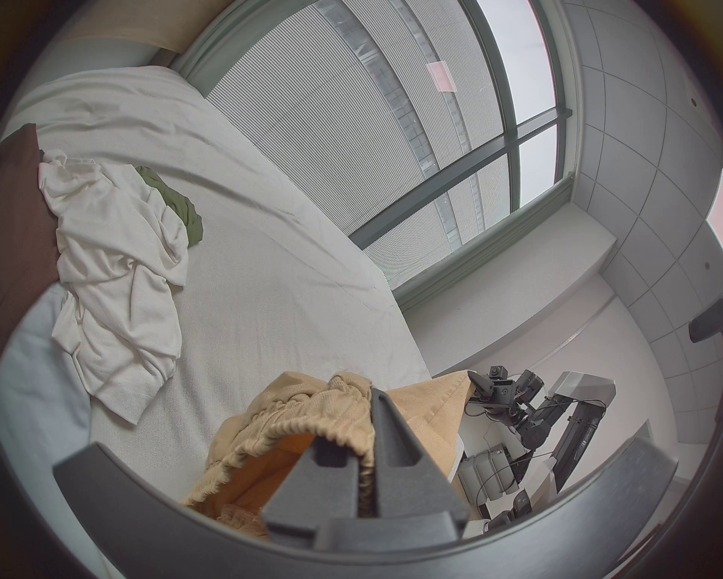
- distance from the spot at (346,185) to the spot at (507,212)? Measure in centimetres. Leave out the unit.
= 174.8
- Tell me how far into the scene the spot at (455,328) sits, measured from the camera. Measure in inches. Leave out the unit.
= 75.0
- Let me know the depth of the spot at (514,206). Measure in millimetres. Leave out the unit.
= 1694
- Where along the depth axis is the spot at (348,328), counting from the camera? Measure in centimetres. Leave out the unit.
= 56.0
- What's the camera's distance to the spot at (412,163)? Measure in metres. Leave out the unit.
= 1.218
